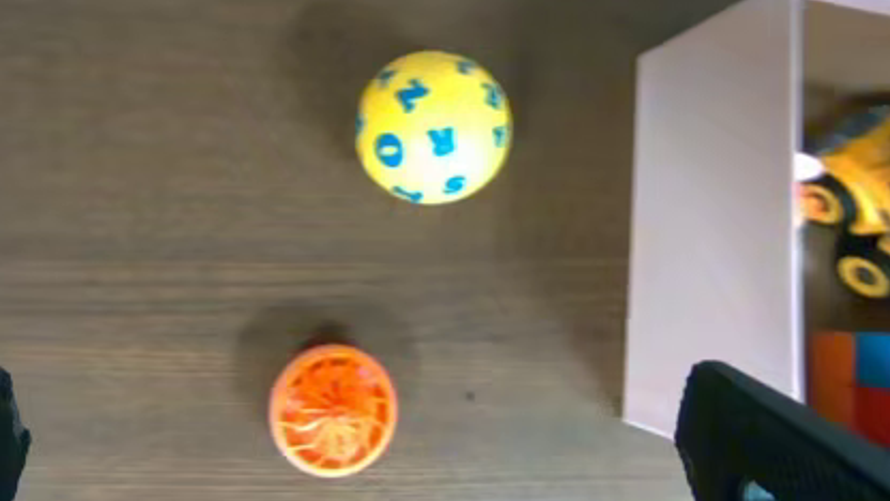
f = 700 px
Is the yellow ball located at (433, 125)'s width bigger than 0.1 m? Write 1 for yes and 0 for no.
0

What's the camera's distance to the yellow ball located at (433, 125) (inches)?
That's 10.8 in.

